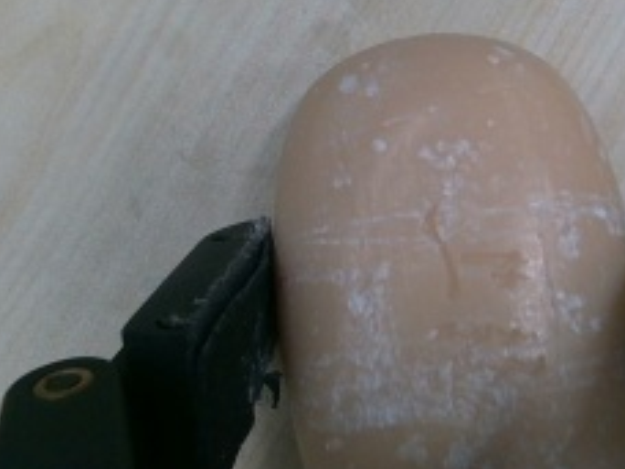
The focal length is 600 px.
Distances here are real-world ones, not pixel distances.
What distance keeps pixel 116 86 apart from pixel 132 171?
0.69 inches

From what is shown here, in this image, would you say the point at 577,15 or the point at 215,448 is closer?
the point at 215,448

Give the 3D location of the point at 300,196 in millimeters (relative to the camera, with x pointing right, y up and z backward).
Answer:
(-1, 5, -83)

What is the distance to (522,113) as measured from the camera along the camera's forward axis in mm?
76

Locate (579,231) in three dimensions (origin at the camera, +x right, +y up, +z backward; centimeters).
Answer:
(3.4, 0.0, -7.2)

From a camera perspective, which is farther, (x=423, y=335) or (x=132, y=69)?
(x=132, y=69)

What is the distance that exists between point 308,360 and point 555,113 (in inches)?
1.85

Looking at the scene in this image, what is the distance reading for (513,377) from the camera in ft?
0.228

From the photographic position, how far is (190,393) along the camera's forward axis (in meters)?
0.068

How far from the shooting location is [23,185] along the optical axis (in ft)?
0.405

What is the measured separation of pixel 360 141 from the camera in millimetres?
79

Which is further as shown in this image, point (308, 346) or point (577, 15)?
point (577, 15)

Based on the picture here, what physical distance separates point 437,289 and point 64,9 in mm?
99

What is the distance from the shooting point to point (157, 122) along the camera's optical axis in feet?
0.399

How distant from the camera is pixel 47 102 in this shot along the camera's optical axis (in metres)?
0.125

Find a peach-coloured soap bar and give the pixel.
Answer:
(456, 292)

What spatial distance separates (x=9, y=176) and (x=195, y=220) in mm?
37

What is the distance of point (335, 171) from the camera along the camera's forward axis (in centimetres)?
7.9
